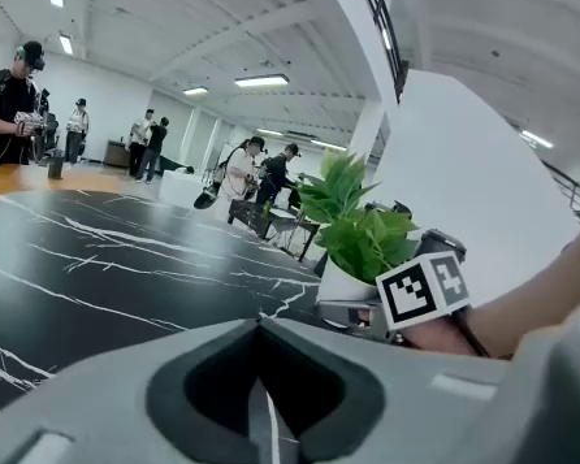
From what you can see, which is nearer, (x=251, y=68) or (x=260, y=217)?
(x=260, y=217)

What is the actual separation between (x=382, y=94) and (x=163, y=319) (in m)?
3.299

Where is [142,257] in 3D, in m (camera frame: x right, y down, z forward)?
(-0.224, 0.042, 0.249)

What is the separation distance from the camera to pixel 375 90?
2.247 m

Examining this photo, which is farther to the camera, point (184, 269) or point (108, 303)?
point (184, 269)

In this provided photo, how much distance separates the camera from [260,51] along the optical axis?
233.1 cm

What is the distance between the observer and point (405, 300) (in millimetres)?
196

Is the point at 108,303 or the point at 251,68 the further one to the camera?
the point at 251,68

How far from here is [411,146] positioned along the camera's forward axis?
3299mm

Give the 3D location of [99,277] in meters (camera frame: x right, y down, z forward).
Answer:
(-0.234, 0.060, 0.173)

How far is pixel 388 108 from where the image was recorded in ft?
8.881

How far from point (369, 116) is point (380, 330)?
3.236m

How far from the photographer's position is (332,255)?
32.9 cm

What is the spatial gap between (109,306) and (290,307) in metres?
0.255

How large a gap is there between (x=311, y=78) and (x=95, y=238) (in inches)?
147.57

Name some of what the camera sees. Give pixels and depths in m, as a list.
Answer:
- plant (363, 239): 0.308 m

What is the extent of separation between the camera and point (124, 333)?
0.452 ft

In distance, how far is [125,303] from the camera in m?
0.167
